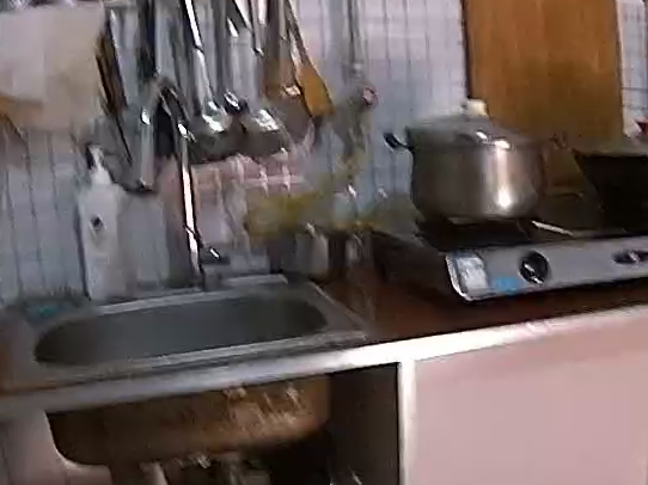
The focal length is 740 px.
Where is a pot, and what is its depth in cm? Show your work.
Position in the image: (474, 171)
Opposite edges: (453, 116), (497, 220)
Size in the image = √((497 − 453)² + (220 − 116)²) = 113 px
Actual size ≈ 19.1 cm
Depth = focal length × actual size ÷ size in the image = 740 × 19.1 ÷ 113 = 125.1 cm
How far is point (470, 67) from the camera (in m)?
1.505
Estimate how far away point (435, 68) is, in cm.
149.0
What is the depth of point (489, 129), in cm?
116.4
